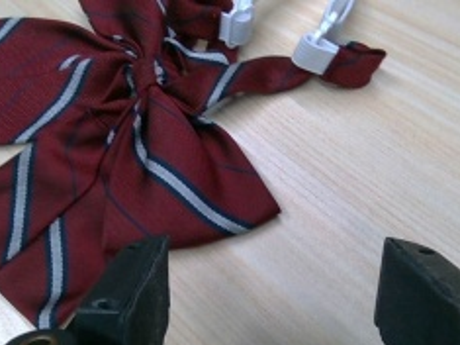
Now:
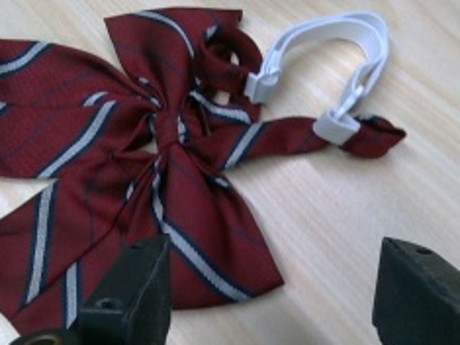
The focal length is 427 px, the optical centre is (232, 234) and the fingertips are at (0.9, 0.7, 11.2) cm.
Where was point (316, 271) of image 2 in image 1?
[312, 199]
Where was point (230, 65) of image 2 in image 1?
[201, 6]
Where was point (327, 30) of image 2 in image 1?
out of view
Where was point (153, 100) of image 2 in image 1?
[129, 52]
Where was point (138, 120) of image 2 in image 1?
[114, 73]
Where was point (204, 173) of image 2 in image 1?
[185, 112]
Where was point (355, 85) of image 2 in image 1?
[328, 12]
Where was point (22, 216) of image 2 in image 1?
[0, 177]
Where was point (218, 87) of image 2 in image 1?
[193, 34]
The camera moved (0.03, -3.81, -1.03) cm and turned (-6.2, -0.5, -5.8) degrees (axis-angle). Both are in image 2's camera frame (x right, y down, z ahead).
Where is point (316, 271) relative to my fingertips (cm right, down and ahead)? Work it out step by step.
In image 1: (312, 199)
Lens distortion: small
With the camera's turn undone = (312, 199) rotated by (6.2, 0.5, 5.8) degrees = (323, 161)
Shift in y = 161 - 271 = -110 px
Pixels from centre = 161 - 234 = -73 px
Depth = (focal length * move down - pixels from centre * move ahead) / shift = (427 * (-3.81) - (-73) * (-1.03)) / (-110) = (-1626.87 - 75.19) / (-110) = -1702.06 / (-110) = 15.5 cm
Right of the camera = (x - centre x) * depth / focal length = (316 - 232) * 15.5 / 427 = 3.0 cm
Down from the camera = (y - centre y) * depth / focal length = (271 - 234) * 15.5 / 427 = 1.3 cm
From the fingertips = (right, down, depth) - fingertips = (3.0, 1.3, 15.5) - (0.9, 0.7, 11.2) = (2.1, 0.6, 4.3) cm
Between the fingers? no
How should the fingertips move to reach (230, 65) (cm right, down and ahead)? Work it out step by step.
In image 1: (201, 6)
Lens distortion: small
With the camera's turn undone = (201, 6) rotated by (6.2, 0.5, 5.8) degrees = (230, -59)
Shift in y = -59 - 65 = -124 px
Pixels from centre = -59 - 234 = -293 px
Depth = (focal length * move down - pixels from centre * move ahead) / shift = (427 * (-3.81) - (-293) * (-1.03)) / (-124) = (-1626.87 - 301.79) / (-124) = -1928.66 / (-124) = 15.6 cm
Right of the camera = (x - centre x) * depth / focal length = (230 - 232) * 15.6 / 427 = -0.1 cm
Down from the camera = (y - centre y) * depth / focal length = (65 - 234) * 15.6 / 427 = -6.2 cm
From the fingertips = (right, down, depth) - fingertips = (-0.1, -6.2, 15.6) - (0.9, 0.7, 11.2) = (-1.0, -6.9, 4.4) cm
Between the fingers? no
